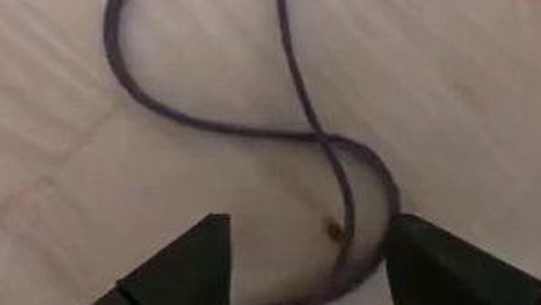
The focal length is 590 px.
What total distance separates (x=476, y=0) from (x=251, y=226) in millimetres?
57

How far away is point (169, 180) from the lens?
0.11 meters

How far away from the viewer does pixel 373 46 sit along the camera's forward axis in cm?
10.5

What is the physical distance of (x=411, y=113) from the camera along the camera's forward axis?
0.11 m

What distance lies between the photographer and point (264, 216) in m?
0.11

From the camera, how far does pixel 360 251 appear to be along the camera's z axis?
0.359 feet

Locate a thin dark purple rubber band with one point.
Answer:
[209, 78]

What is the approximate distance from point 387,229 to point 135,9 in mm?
61

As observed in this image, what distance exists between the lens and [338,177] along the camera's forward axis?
0.354 feet

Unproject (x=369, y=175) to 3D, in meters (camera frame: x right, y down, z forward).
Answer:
(0.018, 0.004, 0.108)

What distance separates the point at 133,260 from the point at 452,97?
0.07m

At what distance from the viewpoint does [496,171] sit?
10.7cm

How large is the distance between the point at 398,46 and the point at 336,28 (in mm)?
11

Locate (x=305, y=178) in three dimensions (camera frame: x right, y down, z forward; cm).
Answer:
(0.6, 0.5, 10.8)

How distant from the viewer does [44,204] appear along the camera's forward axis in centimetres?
11.0
